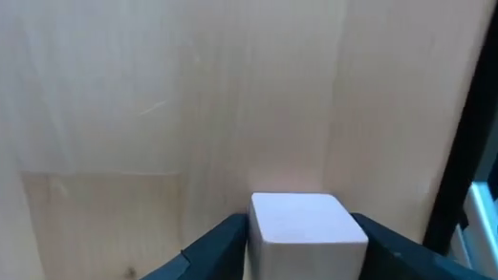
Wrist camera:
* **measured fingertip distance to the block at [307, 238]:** 2.7 cm.
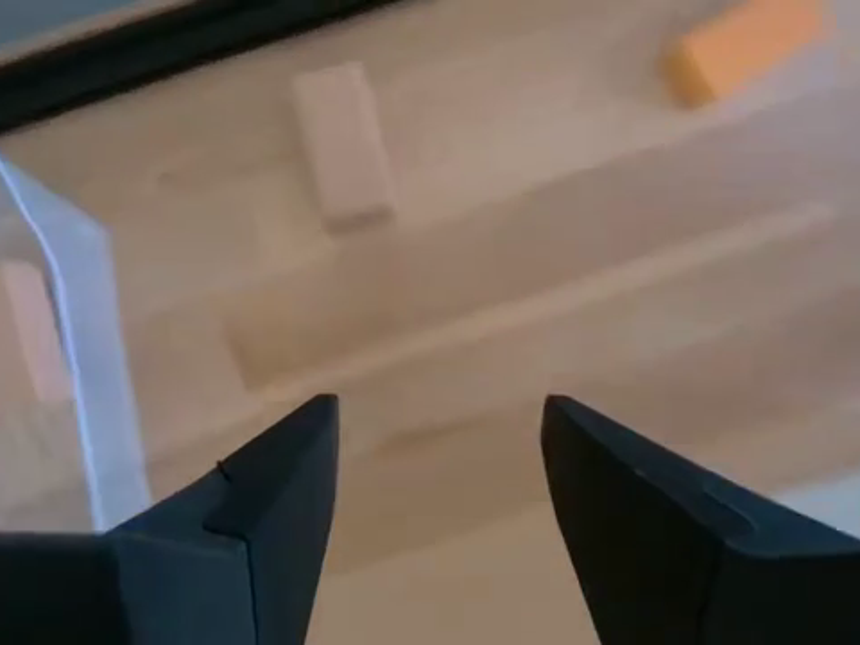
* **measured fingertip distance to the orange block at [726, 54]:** 27.5 cm.
